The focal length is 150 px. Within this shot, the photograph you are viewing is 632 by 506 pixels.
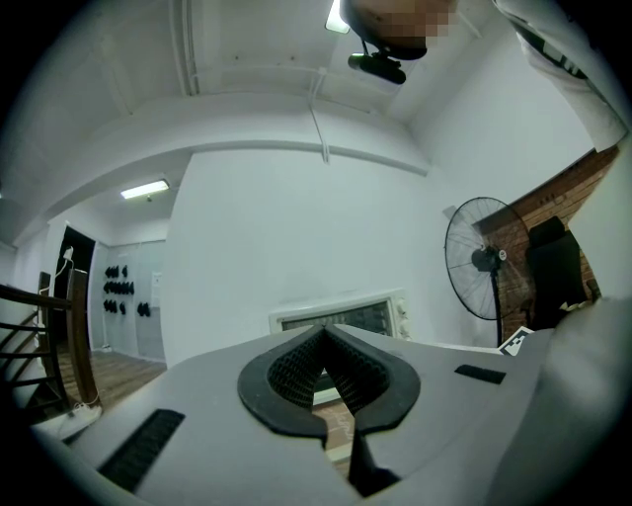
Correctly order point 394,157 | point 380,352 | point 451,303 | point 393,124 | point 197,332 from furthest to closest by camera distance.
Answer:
point 393,124
point 394,157
point 451,303
point 197,332
point 380,352

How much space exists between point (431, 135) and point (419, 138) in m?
0.177

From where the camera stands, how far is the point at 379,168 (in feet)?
3.792

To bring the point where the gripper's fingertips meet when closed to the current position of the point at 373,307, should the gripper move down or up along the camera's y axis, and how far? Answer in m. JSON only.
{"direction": "down", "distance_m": 0.112}

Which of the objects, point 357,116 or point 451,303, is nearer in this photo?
point 451,303

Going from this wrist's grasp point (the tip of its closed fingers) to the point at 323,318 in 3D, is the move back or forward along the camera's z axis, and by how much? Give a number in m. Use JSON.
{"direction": "forward", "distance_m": 0.251}

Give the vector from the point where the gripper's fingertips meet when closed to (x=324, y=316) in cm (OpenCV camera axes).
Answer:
(0.6, 11.3, 25.1)

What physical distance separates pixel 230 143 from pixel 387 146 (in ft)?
4.596

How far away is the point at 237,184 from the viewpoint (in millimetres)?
786

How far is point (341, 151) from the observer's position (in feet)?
3.491

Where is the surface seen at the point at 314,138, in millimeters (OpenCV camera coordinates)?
(-33, -878, 1000)

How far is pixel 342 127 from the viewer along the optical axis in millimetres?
1147

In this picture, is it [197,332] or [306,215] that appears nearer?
[197,332]

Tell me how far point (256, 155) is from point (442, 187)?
180.2cm

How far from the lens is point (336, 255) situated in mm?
801

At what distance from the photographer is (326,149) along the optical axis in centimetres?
100.1

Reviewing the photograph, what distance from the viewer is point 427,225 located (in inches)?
43.02

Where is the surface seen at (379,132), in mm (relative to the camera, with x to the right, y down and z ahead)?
(660, -1286, 1298)

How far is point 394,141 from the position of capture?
1.319m

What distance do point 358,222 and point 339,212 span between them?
0.457 feet

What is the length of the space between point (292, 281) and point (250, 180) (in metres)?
0.658

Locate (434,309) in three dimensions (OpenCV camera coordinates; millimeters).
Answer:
(827, 416, 864)

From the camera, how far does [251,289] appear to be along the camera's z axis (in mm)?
646

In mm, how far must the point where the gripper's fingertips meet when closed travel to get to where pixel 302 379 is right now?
46

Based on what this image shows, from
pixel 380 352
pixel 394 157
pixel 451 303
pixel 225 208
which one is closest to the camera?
pixel 380 352

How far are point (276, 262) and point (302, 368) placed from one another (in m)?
0.663

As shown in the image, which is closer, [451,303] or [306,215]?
[306,215]
